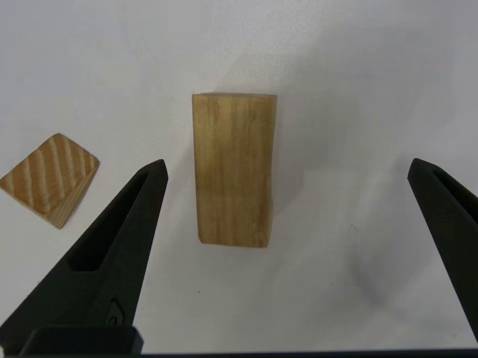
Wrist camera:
Turn this picture upside down. Is the triangular block at <49, 179> then on the right or left of the arched block at <234, 169>?

Right

If the robot exchanged the positions of the arched block at <234, 169> and the triangular block at <49, 179>, would the triangular block at <49, 179> appear on the right or left of the arched block at <234, 169>?

Right

